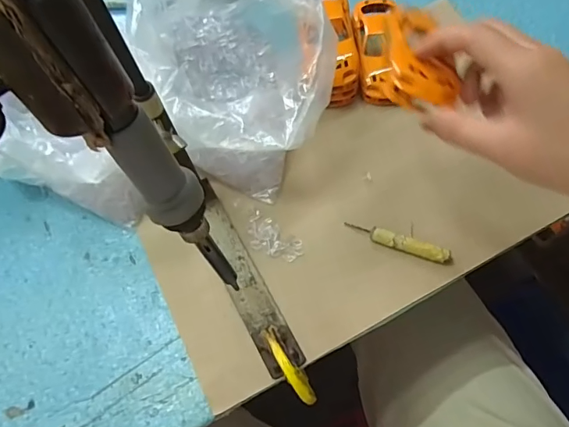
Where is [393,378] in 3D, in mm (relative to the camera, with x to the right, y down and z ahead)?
(124, 186, 508)

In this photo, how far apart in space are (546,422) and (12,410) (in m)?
0.471

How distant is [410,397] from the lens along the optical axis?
1.610 feet

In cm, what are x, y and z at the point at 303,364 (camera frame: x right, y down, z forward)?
(1.5, 11.5, 34.2)

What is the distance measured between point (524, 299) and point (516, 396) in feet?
1.092

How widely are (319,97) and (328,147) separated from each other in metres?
0.070

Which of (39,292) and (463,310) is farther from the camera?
(463,310)

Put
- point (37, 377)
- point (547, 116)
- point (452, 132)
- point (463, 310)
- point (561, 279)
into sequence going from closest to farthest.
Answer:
point (547, 116)
point (452, 132)
point (37, 377)
point (463, 310)
point (561, 279)

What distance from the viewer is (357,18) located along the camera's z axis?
1.574 feet

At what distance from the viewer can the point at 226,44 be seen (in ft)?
1.583

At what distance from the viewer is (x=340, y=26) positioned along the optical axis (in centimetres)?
44.5

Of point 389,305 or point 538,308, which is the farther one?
point 538,308

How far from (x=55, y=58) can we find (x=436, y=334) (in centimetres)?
48.7

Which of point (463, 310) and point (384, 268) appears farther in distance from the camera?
point (463, 310)

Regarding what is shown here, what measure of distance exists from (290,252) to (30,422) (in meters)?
0.231

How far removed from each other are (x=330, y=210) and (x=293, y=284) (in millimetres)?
75

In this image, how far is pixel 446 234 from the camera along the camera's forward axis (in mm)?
386

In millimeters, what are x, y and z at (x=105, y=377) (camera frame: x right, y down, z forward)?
(-136, 125, 348)

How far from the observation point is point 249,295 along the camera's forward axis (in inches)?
14.43

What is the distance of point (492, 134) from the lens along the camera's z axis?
0.271 metres

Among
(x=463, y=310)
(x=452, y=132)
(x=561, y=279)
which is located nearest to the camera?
(x=452, y=132)

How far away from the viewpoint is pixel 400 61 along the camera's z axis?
0.302 metres

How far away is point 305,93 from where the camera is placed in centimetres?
35.6
